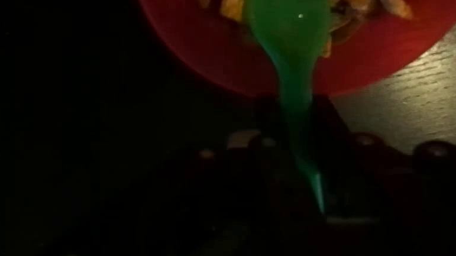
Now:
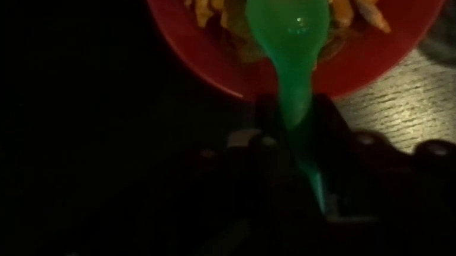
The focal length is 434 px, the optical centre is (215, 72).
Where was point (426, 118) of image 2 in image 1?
[454, 50]
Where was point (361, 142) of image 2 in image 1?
on the gripper
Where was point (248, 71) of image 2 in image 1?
moved
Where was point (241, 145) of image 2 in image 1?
on the gripper
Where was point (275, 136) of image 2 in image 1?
on the gripper
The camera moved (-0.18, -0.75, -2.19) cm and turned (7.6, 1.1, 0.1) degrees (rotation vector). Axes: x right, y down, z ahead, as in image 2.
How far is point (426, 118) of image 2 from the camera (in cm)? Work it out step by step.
Same point in image 1: (454, 50)
Lens distortion: small
Corrected for the turn = (454, 50) rotated by (-7.6, -1.1, -0.1) degrees = (444, 107)
Shift in x = 444 - 426 = 18 px
Pixels from centre = 444 - 215 = 229 px
Depth = (focal length · move right - pixels from centre · move ahead) / shift = (434 · (-0.18) - 229 · (-2.19)) / 18 = (-78.12 - (-501.51)) / 18 = 423.39 / 18 = 23.5 cm
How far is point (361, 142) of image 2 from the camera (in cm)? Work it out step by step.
Same point in image 1: it moves with the camera, so can't triangulate
Depth by eye ≈ 12.7 cm
